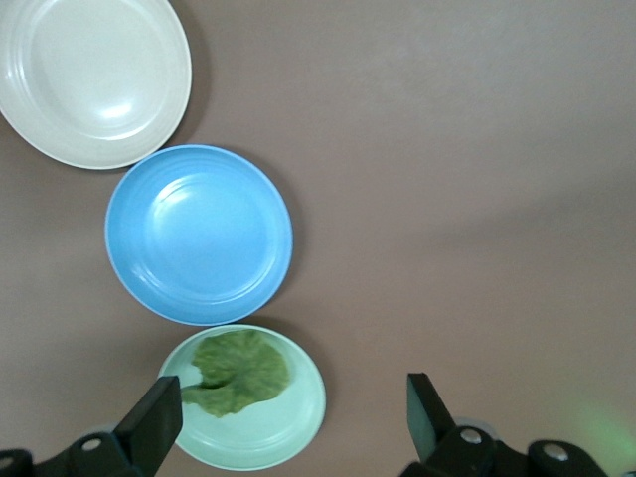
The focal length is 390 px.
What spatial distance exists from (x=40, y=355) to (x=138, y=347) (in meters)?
0.12

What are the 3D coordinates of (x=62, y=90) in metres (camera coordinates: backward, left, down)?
(-0.388, 0.263, -0.152)

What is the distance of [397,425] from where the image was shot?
0.49m

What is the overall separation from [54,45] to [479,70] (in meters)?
0.43

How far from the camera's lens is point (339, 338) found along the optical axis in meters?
0.47

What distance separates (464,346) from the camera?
18.54 inches

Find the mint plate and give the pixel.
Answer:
(299,437)

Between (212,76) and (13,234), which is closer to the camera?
(212,76)

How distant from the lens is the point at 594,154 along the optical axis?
0.42m

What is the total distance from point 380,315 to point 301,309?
9.4 cm

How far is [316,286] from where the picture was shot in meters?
0.45

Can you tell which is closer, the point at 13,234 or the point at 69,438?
the point at 13,234

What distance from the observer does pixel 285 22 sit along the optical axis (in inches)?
15.24

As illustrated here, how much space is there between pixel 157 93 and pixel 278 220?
0.586ft

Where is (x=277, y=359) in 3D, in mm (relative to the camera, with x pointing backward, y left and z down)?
(-459, 51, 142)

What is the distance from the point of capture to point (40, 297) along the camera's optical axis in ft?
1.47

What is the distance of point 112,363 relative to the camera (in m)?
0.47

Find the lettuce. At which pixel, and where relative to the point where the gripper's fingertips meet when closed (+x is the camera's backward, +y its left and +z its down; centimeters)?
[237, 373], offset (-29.8, 8.9, 10.1)

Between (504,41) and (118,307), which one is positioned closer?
(504,41)
